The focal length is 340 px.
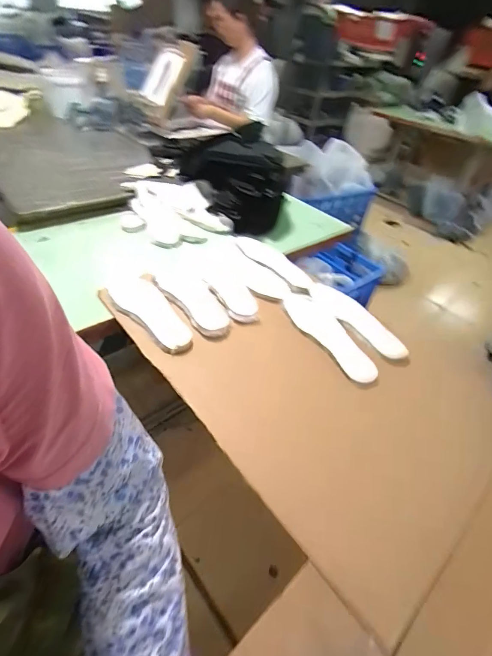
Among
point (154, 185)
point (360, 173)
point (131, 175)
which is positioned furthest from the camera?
point (360, 173)

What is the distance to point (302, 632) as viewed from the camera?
38.4cm

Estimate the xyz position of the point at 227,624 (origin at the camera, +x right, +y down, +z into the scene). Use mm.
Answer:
(-22, 346, 391)

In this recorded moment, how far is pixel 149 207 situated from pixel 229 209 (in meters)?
0.249

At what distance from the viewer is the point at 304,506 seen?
54.8 cm

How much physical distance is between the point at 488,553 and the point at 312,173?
1584 millimetres

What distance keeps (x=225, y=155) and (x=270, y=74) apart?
0.926 m

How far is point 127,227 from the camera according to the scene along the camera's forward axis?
1.011m

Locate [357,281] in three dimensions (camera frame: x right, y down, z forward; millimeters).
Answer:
(502, -208, 1515)

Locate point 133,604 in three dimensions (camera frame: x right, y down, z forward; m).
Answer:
(-0.079, 0.195, 0.237)

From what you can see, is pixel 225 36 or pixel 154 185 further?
pixel 225 36

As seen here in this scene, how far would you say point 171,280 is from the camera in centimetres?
82.8

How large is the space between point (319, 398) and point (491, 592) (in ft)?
1.156

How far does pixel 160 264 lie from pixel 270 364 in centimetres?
40.9

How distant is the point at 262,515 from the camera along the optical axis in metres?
0.474

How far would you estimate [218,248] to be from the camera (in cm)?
95.9

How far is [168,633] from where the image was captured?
0.239m

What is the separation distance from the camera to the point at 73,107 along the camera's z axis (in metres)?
1.726

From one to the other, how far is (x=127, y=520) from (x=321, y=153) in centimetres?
208.6

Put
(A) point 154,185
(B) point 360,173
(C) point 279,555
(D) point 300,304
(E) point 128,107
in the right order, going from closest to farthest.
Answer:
1. (C) point 279,555
2. (D) point 300,304
3. (A) point 154,185
4. (E) point 128,107
5. (B) point 360,173

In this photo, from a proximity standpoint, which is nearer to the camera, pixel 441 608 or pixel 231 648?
pixel 231 648

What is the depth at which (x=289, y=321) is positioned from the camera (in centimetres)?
77.1
